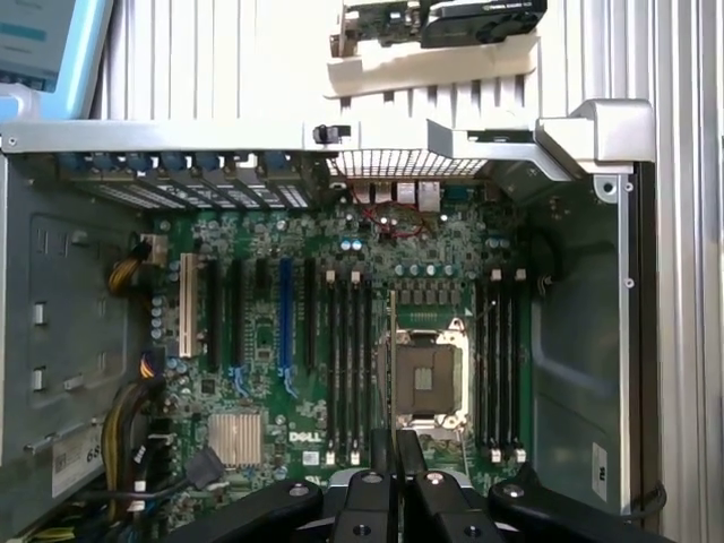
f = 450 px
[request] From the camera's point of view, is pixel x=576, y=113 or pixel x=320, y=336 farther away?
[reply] pixel x=320, y=336
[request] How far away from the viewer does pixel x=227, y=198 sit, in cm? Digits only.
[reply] 33.4
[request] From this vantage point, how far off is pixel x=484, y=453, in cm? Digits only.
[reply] 36.3
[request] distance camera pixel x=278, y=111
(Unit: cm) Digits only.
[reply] 40.4
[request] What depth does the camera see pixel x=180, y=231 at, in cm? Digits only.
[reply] 38.2
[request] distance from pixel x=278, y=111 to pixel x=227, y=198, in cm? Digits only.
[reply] 11.8
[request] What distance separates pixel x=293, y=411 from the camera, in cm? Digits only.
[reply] 37.8
